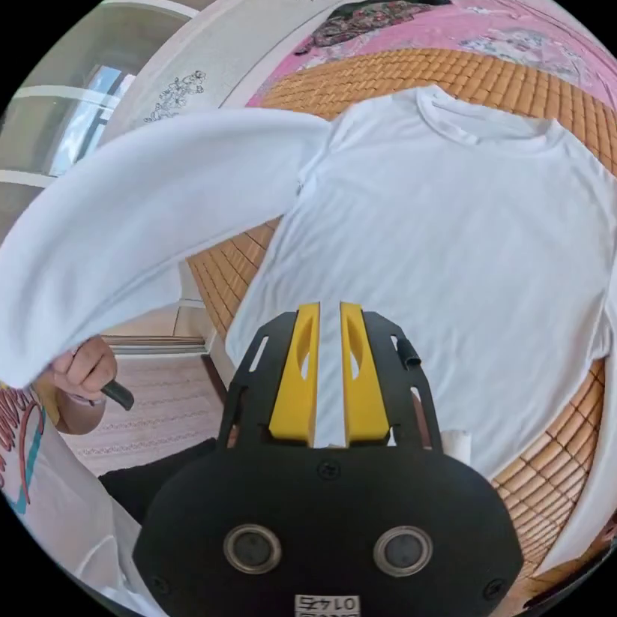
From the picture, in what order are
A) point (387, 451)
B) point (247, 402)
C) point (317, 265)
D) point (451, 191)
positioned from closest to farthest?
point (387, 451) < point (247, 402) < point (451, 191) < point (317, 265)

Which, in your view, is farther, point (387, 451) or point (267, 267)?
point (267, 267)

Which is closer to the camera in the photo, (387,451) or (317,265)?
(387,451)

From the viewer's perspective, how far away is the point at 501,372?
134 mm

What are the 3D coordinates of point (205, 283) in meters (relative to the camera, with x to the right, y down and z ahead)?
(-0.278, -0.067, 0.529)

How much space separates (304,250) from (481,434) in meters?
0.313

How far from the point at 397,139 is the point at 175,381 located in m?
1.682

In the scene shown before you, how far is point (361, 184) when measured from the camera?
0.245 m

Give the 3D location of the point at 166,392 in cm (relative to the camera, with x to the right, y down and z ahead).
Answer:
(-96.6, 55.7, 117.5)

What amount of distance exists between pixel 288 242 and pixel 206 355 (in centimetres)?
165.6

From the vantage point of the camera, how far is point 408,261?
0.663 ft

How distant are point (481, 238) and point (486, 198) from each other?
0.048 metres

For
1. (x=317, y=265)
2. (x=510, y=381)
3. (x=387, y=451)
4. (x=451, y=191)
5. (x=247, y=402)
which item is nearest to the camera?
(x=387, y=451)

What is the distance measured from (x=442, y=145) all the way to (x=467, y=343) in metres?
0.239

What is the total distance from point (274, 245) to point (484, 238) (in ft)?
0.969

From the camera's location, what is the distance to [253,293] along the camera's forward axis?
367 mm

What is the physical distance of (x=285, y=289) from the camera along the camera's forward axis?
313 millimetres

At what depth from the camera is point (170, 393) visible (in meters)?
1.192

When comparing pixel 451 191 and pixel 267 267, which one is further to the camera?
pixel 267 267

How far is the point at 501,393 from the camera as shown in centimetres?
13.0

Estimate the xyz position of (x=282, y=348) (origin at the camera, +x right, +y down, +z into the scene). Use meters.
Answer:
(-0.011, 0.017, 0.087)

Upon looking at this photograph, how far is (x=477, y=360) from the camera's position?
15.0cm

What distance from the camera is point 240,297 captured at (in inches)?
15.81
